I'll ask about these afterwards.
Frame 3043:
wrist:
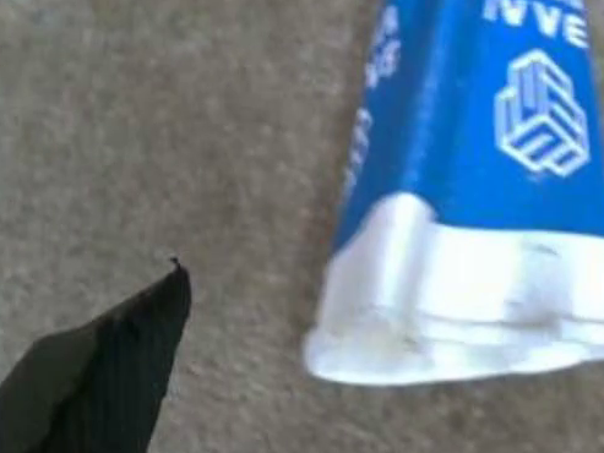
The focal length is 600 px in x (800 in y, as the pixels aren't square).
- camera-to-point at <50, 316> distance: 22.1 cm
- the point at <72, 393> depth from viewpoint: 8.5 cm
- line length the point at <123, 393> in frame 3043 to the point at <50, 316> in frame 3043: 13.6 cm
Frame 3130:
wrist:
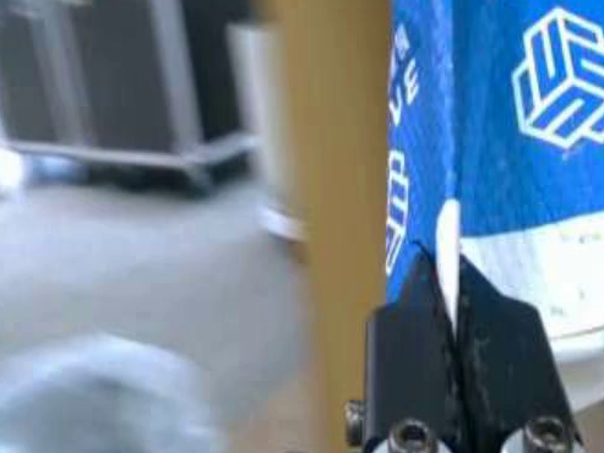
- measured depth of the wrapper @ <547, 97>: 15.4 cm
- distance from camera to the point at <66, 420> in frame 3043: 8.3 cm
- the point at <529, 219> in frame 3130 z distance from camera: 14.6 cm
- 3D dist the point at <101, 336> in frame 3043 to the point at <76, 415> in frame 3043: 1.4 cm
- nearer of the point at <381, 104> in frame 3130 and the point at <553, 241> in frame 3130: the point at <553, 241> in frame 3130
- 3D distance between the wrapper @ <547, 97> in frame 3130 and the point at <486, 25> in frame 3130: 2.2 cm
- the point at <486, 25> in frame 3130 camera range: 15.6 cm
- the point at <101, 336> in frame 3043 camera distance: 9.7 cm
